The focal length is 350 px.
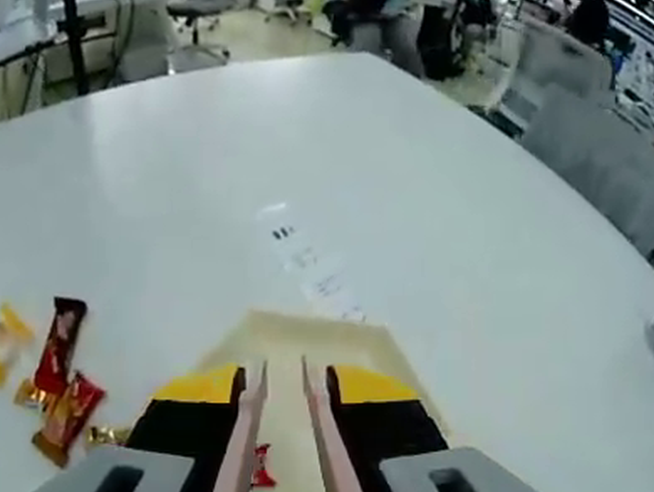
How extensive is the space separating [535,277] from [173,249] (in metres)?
0.456

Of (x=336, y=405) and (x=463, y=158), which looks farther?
(x=463, y=158)

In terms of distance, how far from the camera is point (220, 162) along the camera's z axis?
461mm

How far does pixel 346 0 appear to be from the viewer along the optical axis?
5.855ft

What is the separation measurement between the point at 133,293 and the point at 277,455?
202 mm

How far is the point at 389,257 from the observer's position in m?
0.404

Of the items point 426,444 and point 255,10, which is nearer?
point 426,444

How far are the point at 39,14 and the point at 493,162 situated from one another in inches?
43.08

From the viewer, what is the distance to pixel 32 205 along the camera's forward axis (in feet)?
1.110

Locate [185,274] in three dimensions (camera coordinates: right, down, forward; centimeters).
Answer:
(-14.0, 3.1, 33.5)

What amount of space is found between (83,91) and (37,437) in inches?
35.65

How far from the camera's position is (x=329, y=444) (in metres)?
0.074

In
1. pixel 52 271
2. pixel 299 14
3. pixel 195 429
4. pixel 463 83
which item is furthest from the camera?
pixel 299 14

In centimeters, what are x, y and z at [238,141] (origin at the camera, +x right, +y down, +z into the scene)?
(-13.0, -15.4, 50.1)

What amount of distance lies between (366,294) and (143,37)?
2.493 m

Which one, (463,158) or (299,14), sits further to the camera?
(299,14)

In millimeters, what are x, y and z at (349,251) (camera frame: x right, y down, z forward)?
(25, 6, 399)

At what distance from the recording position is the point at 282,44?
2979mm

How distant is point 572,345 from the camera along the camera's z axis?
0.360 metres

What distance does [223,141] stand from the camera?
49.4 cm

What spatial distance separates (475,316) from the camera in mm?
368

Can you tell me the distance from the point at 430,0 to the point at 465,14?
61.9cm

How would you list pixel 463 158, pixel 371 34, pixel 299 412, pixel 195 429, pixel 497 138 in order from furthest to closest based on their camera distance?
pixel 371 34 → pixel 497 138 → pixel 463 158 → pixel 299 412 → pixel 195 429
